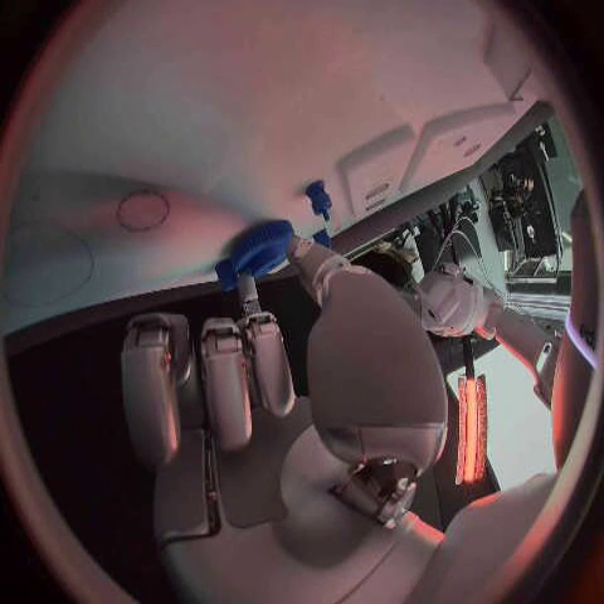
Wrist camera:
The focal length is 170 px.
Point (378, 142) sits 7.9 centimetres from the camera.
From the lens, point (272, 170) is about 7.7 centimetres away.
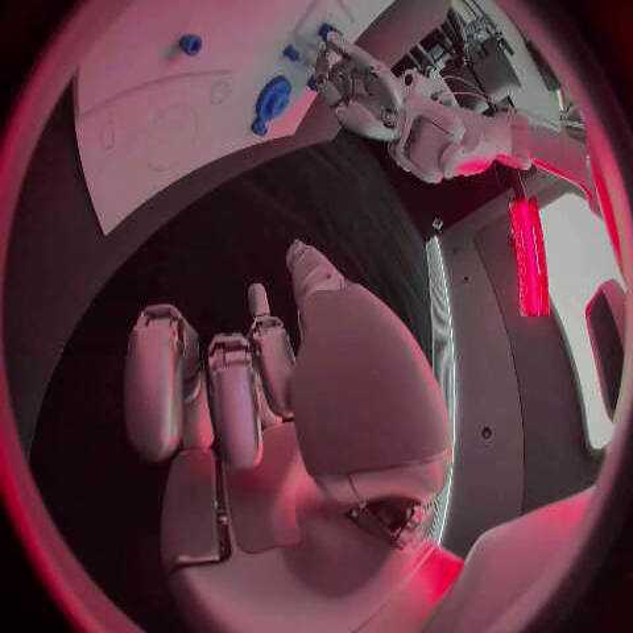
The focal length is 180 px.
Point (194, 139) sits 13.6 centimetres from the camera.
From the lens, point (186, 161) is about 15.0 centimetres away.
